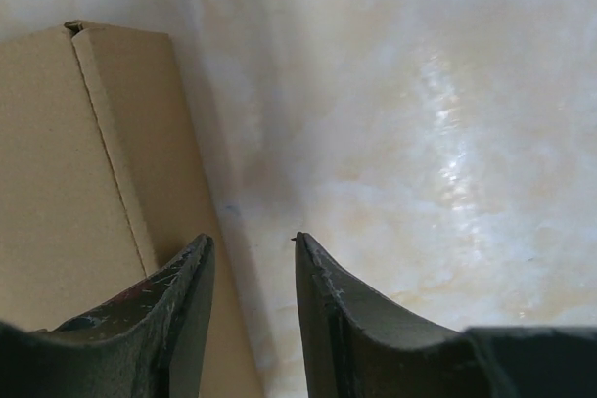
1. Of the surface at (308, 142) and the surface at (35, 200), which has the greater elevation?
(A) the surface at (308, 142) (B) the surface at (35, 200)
B
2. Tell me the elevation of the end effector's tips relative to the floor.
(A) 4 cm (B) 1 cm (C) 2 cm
A
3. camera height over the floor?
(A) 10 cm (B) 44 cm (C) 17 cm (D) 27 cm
C
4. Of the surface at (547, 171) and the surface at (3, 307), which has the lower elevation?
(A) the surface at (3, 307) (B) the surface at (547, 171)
B
